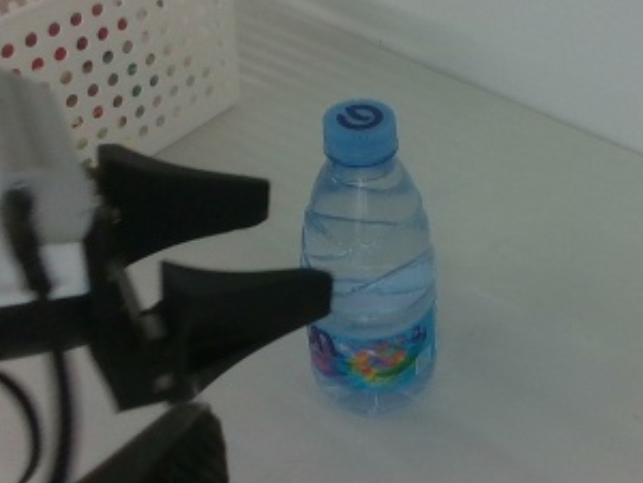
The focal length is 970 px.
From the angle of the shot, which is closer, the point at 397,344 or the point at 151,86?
the point at 397,344

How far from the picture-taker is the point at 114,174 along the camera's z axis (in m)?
0.42

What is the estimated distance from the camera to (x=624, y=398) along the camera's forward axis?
0.51 meters

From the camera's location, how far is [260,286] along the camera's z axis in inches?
14.96

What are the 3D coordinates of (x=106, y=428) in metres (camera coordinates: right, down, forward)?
(-0.110, 0.096, 0.528)

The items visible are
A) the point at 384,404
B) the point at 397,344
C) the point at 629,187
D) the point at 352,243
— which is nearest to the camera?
the point at 352,243

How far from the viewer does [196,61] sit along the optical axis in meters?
0.69

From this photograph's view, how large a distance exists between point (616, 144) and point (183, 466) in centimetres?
63.3

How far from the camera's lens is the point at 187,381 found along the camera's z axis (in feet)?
1.21

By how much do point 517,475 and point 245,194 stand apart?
191mm

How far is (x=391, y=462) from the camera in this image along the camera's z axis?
49.0 cm

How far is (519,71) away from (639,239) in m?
0.18

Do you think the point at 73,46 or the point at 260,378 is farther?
the point at 73,46

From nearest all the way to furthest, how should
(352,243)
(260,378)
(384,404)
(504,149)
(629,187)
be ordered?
1. (352,243)
2. (384,404)
3. (260,378)
4. (629,187)
5. (504,149)

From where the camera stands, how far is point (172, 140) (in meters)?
0.71

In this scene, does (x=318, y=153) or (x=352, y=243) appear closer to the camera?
(x=352, y=243)

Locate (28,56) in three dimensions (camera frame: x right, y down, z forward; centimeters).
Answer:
(-16.1, -10.3, 56.8)

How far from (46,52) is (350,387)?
10.42 inches

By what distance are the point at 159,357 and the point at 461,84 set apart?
0.47 m

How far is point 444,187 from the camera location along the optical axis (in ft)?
2.17

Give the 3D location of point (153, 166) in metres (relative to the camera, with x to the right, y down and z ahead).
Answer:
(-0.071, -0.032, 0.431)

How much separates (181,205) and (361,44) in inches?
16.72

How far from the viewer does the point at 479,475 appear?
0.48m
